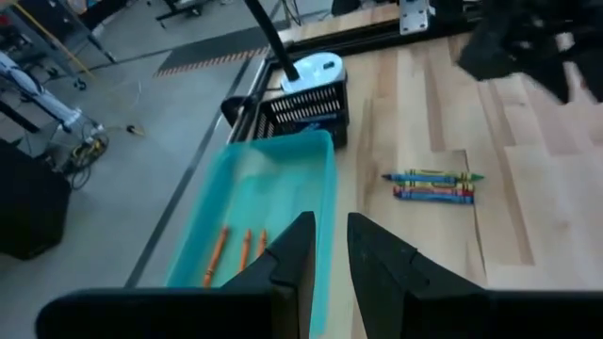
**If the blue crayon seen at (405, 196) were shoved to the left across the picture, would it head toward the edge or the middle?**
the middle

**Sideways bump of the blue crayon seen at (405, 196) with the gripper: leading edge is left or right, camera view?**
right

